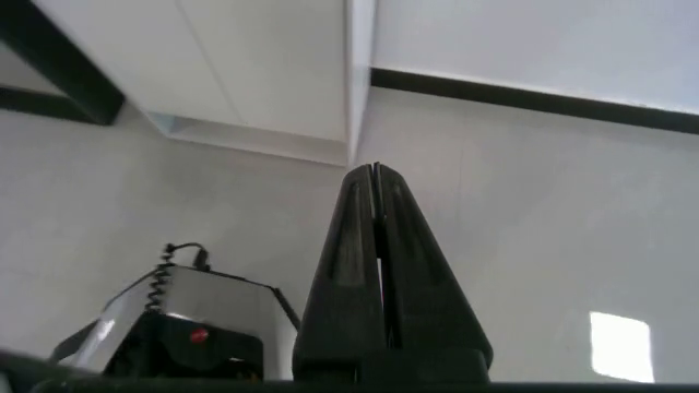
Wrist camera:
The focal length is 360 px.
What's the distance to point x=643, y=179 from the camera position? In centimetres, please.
About 105.2 centimetres
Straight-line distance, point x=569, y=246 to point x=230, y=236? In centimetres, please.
About 97.6 centimetres
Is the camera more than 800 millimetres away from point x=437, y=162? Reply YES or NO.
YES
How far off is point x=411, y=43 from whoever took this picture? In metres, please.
About 0.968 metres
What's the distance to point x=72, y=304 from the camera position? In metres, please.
About 0.997 metres
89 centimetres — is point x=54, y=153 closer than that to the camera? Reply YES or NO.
NO
